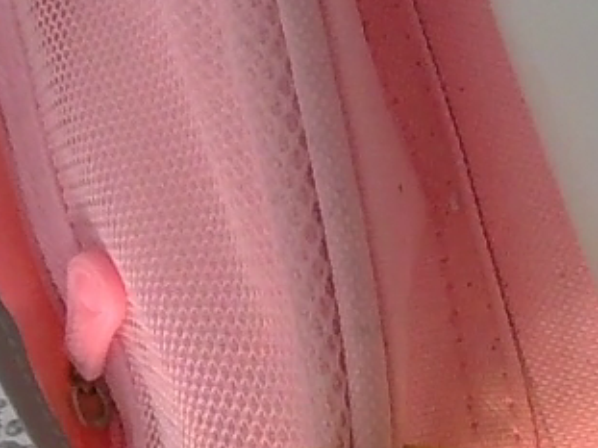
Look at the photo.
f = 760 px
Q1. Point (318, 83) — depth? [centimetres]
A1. 8.2cm

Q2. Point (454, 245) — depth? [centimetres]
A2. 10.7cm

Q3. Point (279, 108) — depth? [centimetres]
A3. 8.4cm

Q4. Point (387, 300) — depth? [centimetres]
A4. 8.5cm

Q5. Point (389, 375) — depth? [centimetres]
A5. 8.3cm

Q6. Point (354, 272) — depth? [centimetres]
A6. 8.2cm

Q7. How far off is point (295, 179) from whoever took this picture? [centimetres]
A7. 8.4cm

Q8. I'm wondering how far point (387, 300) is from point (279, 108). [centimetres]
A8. 2.5cm

